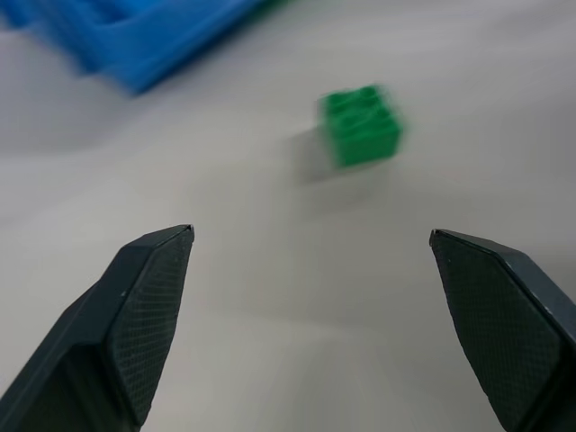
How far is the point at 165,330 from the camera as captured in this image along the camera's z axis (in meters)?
0.08

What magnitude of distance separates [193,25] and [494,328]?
0.708ft

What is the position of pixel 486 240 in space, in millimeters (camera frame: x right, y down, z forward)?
(48, 6, 85)

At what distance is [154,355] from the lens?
0.07m

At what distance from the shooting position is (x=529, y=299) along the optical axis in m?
0.06

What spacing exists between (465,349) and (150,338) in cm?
7.1

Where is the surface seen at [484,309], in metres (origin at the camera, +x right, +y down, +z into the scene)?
(0.042, 0.020, 0.075)

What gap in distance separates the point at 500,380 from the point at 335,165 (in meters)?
0.12

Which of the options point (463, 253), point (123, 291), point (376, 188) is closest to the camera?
point (123, 291)

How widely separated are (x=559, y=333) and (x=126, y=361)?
0.239ft

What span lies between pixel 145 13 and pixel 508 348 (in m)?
0.22

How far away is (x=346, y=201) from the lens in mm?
156

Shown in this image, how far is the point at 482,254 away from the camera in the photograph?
0.250 ft

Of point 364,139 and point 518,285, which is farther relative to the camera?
point 364,139

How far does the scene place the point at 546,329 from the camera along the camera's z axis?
59 millimetres

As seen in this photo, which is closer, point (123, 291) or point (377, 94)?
point (123, 291)

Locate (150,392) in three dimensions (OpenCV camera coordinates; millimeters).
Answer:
(-28, 36, 71)

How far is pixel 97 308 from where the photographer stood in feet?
0.20

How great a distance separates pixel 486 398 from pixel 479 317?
20 millimetres

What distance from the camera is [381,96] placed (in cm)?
17.4

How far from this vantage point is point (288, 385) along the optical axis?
9.4cm

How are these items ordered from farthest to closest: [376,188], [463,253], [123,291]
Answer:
1. [376,188]
2. [463,253]
3. [123,291]

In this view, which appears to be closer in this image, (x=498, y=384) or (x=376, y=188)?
(x=498, y=384)
